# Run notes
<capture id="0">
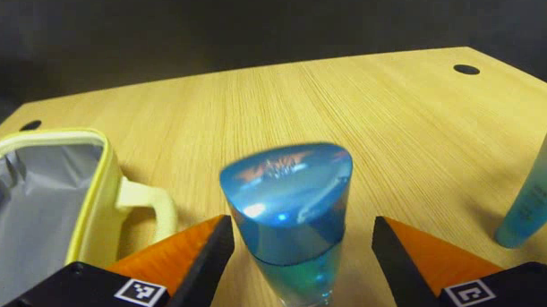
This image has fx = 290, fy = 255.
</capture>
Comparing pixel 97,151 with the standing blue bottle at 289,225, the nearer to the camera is the standing blue bottle at 289,225.
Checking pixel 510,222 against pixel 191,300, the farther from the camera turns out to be pixel 510,222.
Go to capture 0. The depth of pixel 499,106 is 319mm.
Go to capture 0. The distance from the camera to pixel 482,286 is 67mm.
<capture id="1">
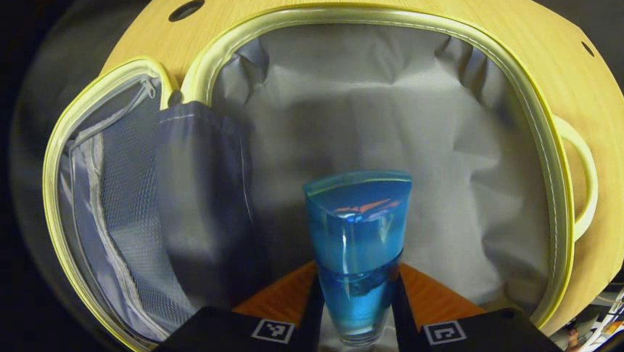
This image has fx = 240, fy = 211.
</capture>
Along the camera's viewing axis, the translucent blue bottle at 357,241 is 85mm out.
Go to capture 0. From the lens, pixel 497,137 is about 268mm away.
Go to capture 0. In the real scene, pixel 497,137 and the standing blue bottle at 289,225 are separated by 319mm, point to point.
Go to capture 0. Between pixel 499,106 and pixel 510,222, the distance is 263mm.
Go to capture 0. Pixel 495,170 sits 230mm from the camera.
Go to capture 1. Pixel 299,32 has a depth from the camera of 128mm.
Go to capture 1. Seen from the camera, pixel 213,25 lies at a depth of 192mm.
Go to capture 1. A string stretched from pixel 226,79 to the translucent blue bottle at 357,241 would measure 135mm.
